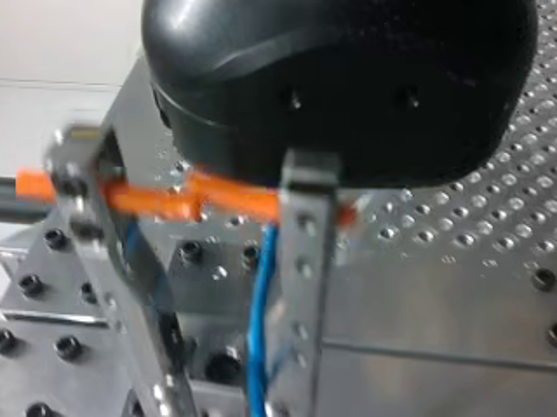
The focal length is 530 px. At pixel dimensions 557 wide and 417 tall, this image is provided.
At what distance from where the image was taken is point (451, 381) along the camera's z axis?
22.0cm

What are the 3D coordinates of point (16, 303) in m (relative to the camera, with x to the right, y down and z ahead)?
(-0.123, 0.044, 0.248)

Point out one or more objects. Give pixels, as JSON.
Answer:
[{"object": "blue cable", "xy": [258, 313]}]

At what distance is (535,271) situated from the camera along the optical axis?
0.850 feet

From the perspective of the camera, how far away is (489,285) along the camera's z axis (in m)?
0.25

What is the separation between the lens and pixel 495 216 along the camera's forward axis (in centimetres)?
29.0

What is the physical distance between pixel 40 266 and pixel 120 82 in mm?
1441

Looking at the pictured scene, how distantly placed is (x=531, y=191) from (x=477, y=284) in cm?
8.1

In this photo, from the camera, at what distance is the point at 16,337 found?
0.773ft

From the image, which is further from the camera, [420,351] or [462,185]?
[462,185]

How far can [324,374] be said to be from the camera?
0.22 m

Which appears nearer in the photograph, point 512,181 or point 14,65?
point 512,181

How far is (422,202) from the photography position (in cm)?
29.6

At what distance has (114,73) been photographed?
1578 mm

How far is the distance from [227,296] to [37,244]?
107 millimetres

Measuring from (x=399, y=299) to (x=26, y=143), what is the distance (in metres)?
1.44

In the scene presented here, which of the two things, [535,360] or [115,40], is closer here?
[535,360]

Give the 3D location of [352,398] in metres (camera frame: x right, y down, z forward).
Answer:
(0.030, 0.078, 0.214)
